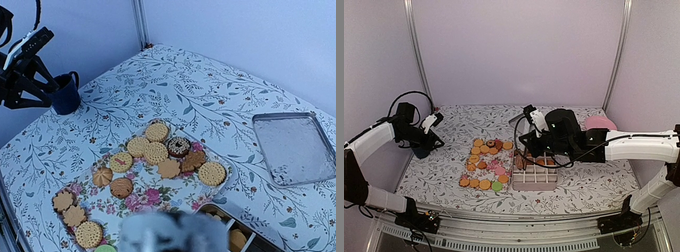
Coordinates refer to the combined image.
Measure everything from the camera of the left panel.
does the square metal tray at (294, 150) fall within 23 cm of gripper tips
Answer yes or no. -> no
